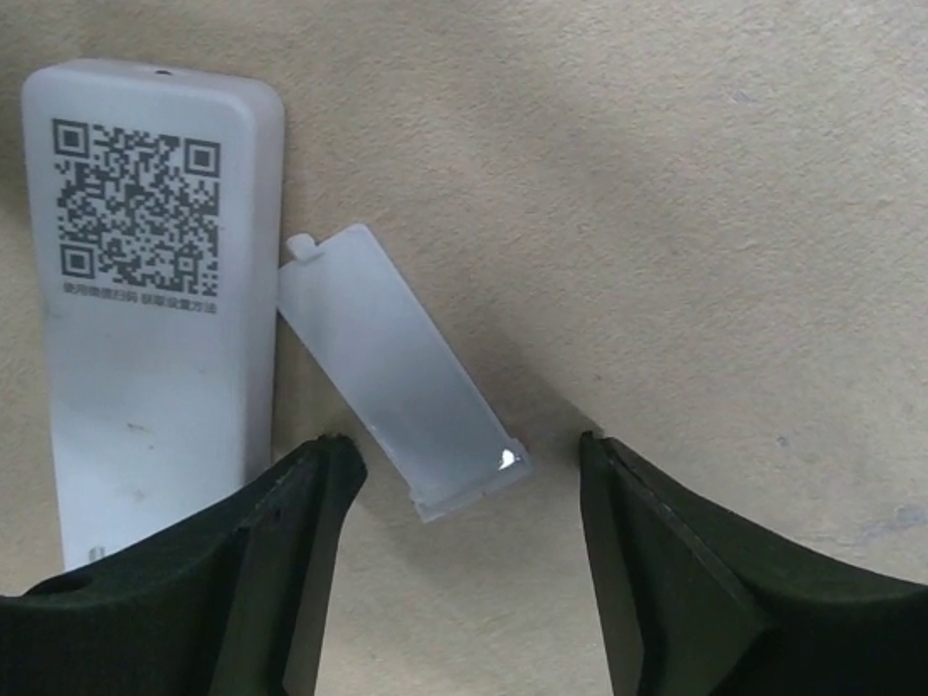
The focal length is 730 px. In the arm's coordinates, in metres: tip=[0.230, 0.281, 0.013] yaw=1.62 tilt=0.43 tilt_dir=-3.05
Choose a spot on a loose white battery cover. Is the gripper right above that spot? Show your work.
Loose white battery cover: at (400, 369)
Spot straight below the gripper: (461, 425)
Offset right in the picture ≈ -0.012 m
Offset up in the picture ≈ 0.014 m
Picture right, in the arm's axes = (cos(yaw), sin(yaw)) = (cos(1.62), sin(1.62)) = (-0.049, 0.999)
Picture up, in the arm's axes = (-sin(yaw), cos(yaw)) = (-0.999, -0.049)
Move = offset right × picture right + offset up × picture up = -0.012 × (-0.049, 0.999) + 0.014 × (-0.999, -0.049) = (-0.013, -0.013) m
Target = tip + move = (0.230, 0.281) + (-0.013, -0.013) = (0.217, 0.268) m
Length of the move = √((-0.013)² + (-0.013)²) = 0.018 m
Lined up (within 0.02 m)? 0.018 < 0.02, so yes
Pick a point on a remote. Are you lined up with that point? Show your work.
Remote: at (157, 358)
Spot straight below the gripper: (461, 425)
Offset right in the picture ≈ -0.051 m
Offset up in the picture ≈ 0.026 m
Picture right, in the arm's axes = (cos(yaw), sin(yaw)) = (cos(1.62), sin(1.62)) = (-0.049, 0.999)
Picture up, in the arm's axes = (-sin(yaw), cos(yaw)) = (-0.999, -0.049)
Move = offset right × picture right + offset up × picture up = -0.051 × (-0.049, 0.999) + 0.026 × (-0.999, -0.049) = (-0.023, -0.052) m
Target = tip + move = (0.230, 0.281) + (-0.023, -0.052) = (0.207, 0.229) m
Length of the move = √((-0.023)² + (-0.052)²) = 0.057 m
Lined up (within 0.02 m)? 0.057 ≥ 0.02, so no
